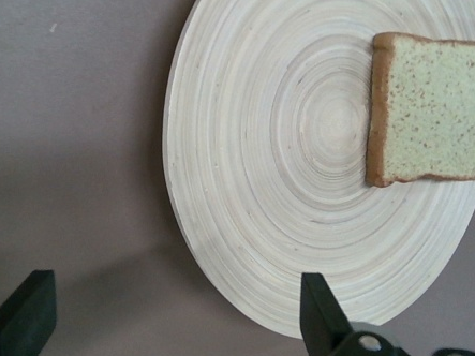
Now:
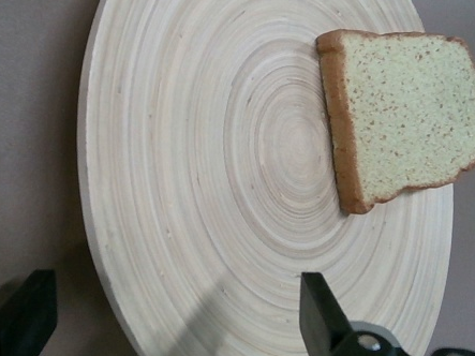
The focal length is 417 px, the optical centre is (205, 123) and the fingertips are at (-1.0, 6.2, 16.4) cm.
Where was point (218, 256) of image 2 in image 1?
[250, 189]
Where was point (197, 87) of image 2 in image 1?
[258, 67]
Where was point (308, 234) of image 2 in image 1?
[330, 192]
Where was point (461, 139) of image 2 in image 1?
out of view
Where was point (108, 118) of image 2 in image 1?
[187, 84]
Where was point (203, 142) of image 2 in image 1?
[255, 107]
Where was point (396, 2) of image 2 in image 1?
[463, 9]
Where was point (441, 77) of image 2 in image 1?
out of view
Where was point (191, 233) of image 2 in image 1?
[233, 169]
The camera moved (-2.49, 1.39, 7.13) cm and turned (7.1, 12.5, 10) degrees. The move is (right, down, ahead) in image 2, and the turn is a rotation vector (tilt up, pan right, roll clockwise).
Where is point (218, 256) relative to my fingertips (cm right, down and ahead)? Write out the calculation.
Same point in image 1: (250, 189)
Lens distortion: small
Without the rotation = (250, 189) rotated by (-7.1, -12.5, -10) degrees = (175, 242)
Disparity in x = 175 − 218 = -43 px
Pixels from centre = 175 − 205 = -30 px
Depth = (focal length × move right − pixels from centre × move ahead) ÷ disparity = (417 × (-2.49) − (-30) × 7.13) ÷ (-43) = (-1038.33 − (-213.9)) ÷ (-43) = -824.43 ÷ (-43) = 19.2 cm
Right of the camera = (x − centre x) × depth ÷ focal length = (218 − 205) × 19.2 ÷ 417 = 0.6 cm
Down from the camera = (y − centre y) × depth ÷ focal length = (256 − 123) × 19.2 ÷ 417 = 6.1 cm
Offset = (right, down, depth) − fingertips = (0.6, 6.1, 19.2) − (-1.0, 6.2, 16.4) = (1.6, -0.1, 2.8) cm
Between the fingers? no
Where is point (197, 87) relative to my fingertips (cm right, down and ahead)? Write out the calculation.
Same point in image 1: (258, 67)
Lens distortion: small
Without the rotation = (258, 67) rotated by (-7.1, -12.5, -10) degrees = (161, 119)
Disparity in x = 161 − 197 = -36 px
Pixels from centre = 161 − 205 = -44 px
Depth = (focal length × move right − pixels from centre × move ahead) ÷ disparity = (417 × (-2.49) − (-44) × 7.13) ÷ (-36) = (-1038.33 − (-313.72)) ÷ (-36) = -724.61 ÷ (-36) = 20.1 cm
Right of the camera = (x − centre x) × depth ÷ focal length = (197 − 205) × 20.1 ÷ 417 = -0.4 cm
Down from the camera = (y − centre y) × depth ÷ focal length = (87 − 123) × 20.1 ÷ 417 = -1.7 cm
Offset = (right, down, depth) − fingertips = (-0.4, -1.7, 20.1) − (-1.0, 6.2, 16.4) = (0.6, -7.9, 3.7) cm
Between the fingers? no
